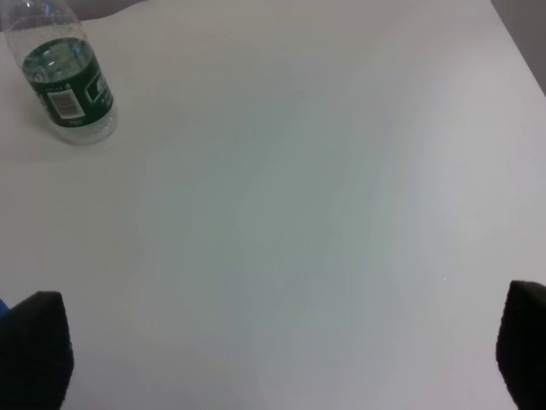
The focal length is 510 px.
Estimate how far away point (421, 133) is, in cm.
43.2
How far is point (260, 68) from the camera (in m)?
0.502
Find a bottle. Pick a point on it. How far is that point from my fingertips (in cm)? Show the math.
Where the fingertips would meet: at (291, 340), depth ≈ 12.0 cm
Bottle: at (63, 85), depth ≈ 40.5 cm
Ahead = object depth − fingertip depth = 40.5 − 12.0 = 28.5 cm
Right of the fingertips ≈ -16.7 cm
Down from the fingertips ≈ -12.6 cm
Straight-line distance = √(ahead² + right² + down²) = √(28.5² + (-16.7)² + (-12.6)²) = 35.4 cm
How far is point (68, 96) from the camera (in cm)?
41.2
